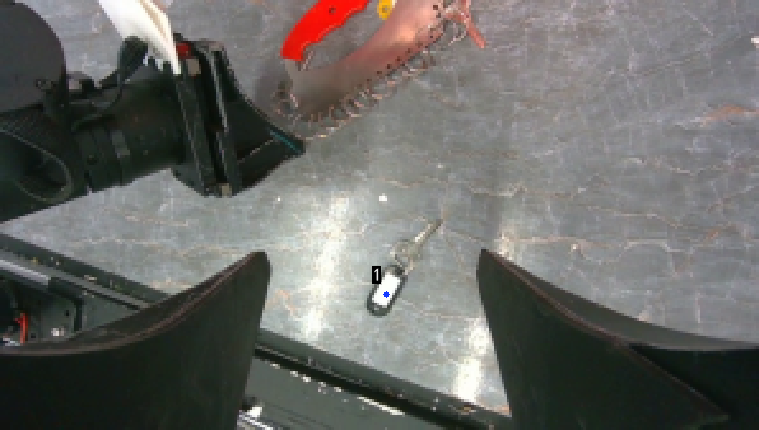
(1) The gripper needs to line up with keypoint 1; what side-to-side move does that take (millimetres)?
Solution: Close to 10 millimeters to the right.
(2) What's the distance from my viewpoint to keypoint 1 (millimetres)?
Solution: I'd estimate 334 millimeters.
